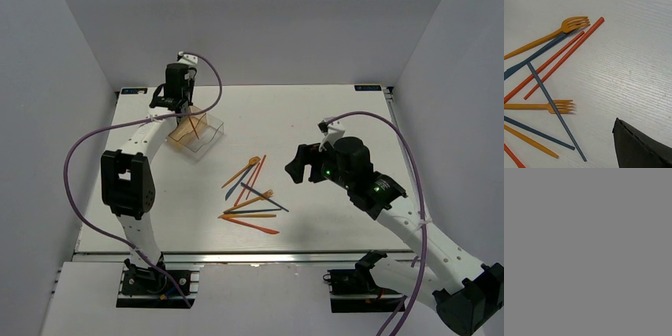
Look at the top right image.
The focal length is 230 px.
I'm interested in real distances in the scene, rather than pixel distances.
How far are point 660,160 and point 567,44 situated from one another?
0.33 m

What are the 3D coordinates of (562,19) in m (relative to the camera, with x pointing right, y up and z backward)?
(-0.046, 0.112, -0.411)

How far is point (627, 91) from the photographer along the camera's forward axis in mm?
358

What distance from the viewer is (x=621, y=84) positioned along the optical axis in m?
0.36

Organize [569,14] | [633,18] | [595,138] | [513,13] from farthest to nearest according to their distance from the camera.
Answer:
[513,13]
[569,14]
[633,18]
[595,138]

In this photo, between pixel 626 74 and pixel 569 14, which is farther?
pixel 569 14

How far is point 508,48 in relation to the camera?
0.42 meters

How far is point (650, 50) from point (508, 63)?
24.3 centimetres

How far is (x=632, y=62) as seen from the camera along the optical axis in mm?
367

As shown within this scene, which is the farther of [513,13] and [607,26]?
[513,13]

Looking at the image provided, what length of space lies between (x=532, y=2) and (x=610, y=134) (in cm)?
28.0

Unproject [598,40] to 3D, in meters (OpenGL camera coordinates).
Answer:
(0.016, 0.070, -0.387)

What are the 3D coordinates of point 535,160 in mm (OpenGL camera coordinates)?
(-85, -124, -361)

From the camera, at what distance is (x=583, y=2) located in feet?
1.35

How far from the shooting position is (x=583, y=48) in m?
0.39

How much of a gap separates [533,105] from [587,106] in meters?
0.09

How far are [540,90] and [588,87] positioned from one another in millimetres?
84

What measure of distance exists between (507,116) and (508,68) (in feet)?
0.29

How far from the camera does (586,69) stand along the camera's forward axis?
0.38m

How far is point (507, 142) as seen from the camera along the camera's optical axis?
0.38 meters

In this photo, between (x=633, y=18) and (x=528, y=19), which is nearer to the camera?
(x=633, y=18)

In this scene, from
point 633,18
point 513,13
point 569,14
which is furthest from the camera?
point 513,13

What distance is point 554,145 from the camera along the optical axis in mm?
361
